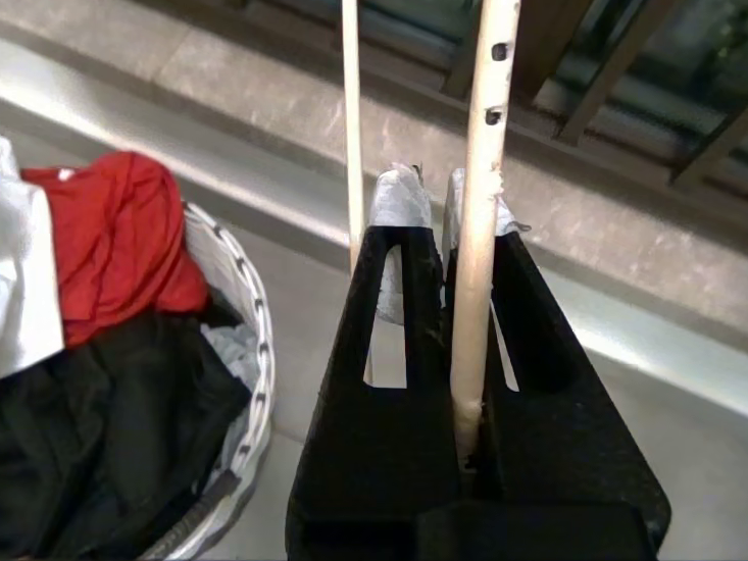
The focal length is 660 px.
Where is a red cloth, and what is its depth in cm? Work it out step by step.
Location: (129, 271)
Endpoints: (96, 161), (135, 313)
Span in pixels = sqrt((135 - 96)^2 + (313 - 161)^2) = 157 px
Actual span ≈ 13.0 cm
Depth = focal length * actual span / span in pixels = 660 * 13.0 / 157 = 54.6 cm
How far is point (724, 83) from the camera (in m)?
0.607
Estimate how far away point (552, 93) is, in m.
0.723
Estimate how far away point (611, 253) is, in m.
0.696
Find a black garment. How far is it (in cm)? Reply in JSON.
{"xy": [65, 472], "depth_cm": 47.2}
